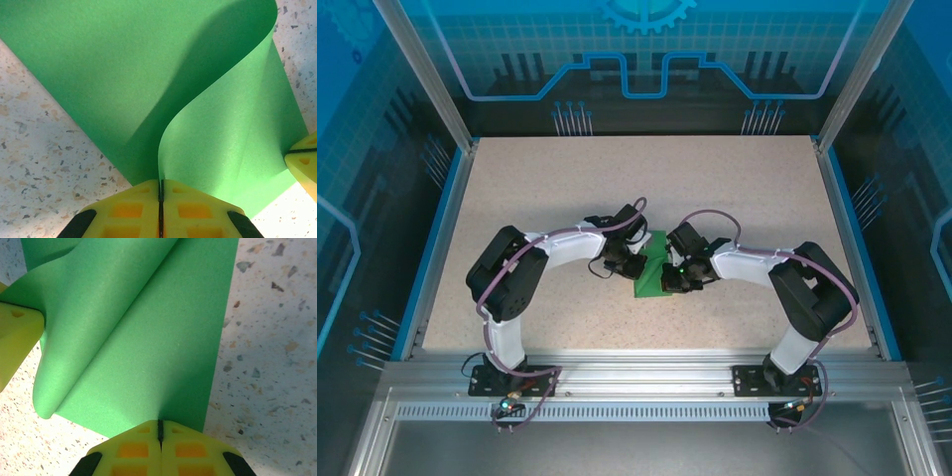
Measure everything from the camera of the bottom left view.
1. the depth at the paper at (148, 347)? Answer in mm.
83mm
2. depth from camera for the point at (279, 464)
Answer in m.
0.074m
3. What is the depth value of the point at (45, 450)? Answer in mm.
152mm
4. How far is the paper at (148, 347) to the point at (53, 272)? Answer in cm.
5.2cm
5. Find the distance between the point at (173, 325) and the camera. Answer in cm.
7.5cm
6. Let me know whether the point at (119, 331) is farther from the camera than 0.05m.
yes
